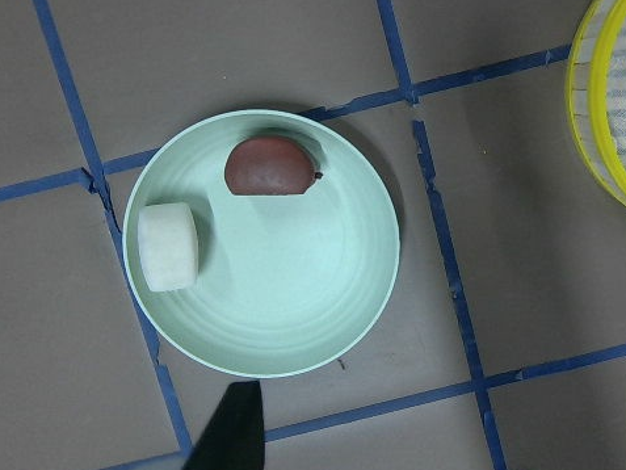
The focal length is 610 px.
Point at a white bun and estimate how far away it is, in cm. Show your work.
Location: (169, 246)
Endpoints: (164, 203), (172, 291)
Size in pixels = sqrt((172 - 164)^2 + (291 - 203)^2) = 88 px
Actual size ≈ 6.3 cm
Distance from the camera = focal length * actual size / size in pixels = 610 * 6.3 / 88 = 43.7 cm
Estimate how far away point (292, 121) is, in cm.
43.3
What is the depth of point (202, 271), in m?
0.464
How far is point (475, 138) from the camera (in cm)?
45.9
